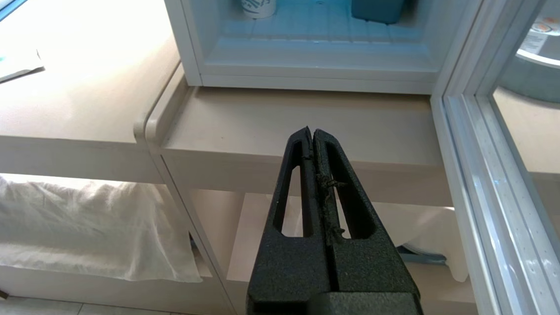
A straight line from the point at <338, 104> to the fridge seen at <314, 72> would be 5.8 centimetres long.
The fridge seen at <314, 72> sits 44.3 centimetres from the camera.
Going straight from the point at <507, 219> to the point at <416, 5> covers 35.3 centimetres.
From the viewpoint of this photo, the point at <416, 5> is 47.5 centimetres away.
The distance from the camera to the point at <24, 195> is 81.1 centimetres.
